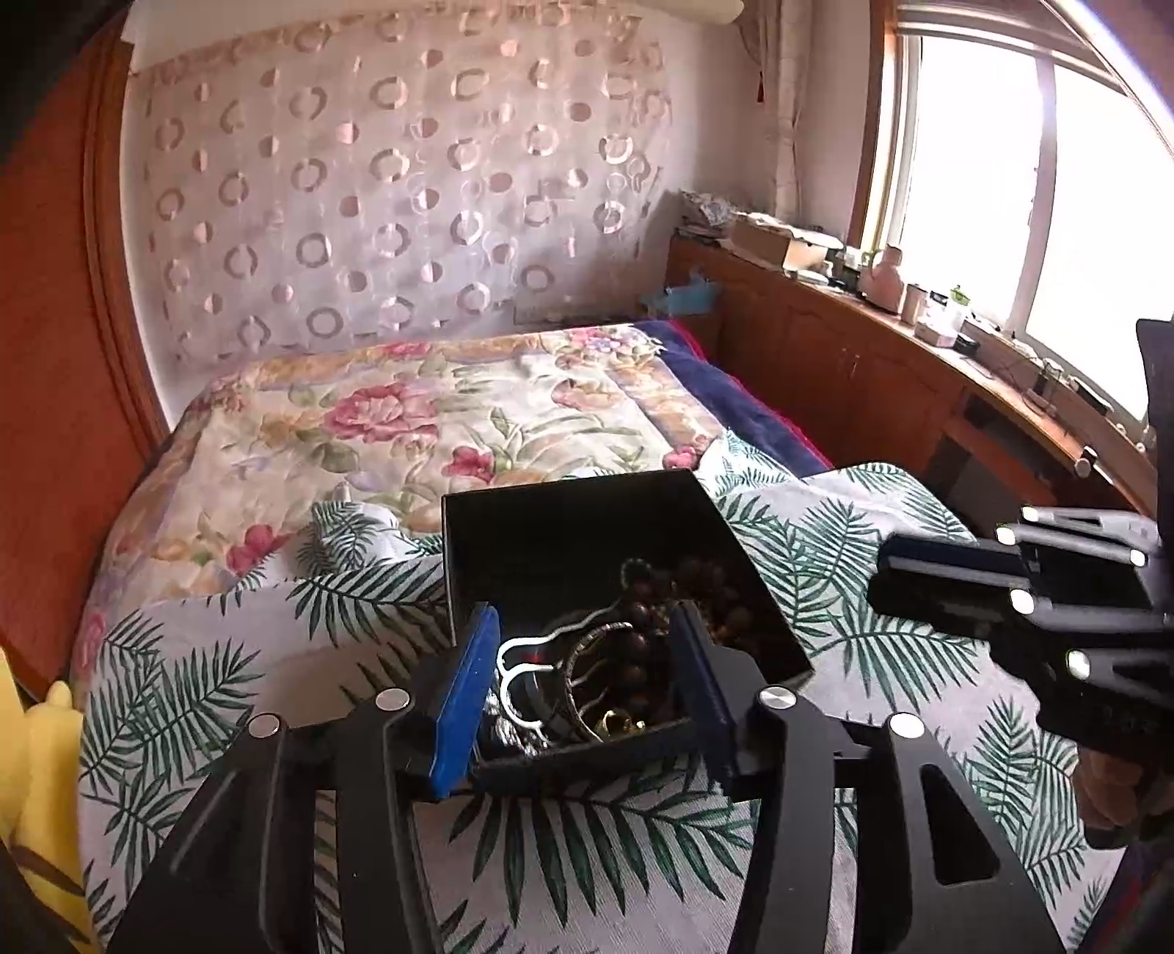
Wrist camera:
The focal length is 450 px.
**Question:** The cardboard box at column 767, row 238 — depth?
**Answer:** Approx. 55.4 inches

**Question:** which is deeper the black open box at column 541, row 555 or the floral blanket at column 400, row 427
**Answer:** The floral blanket

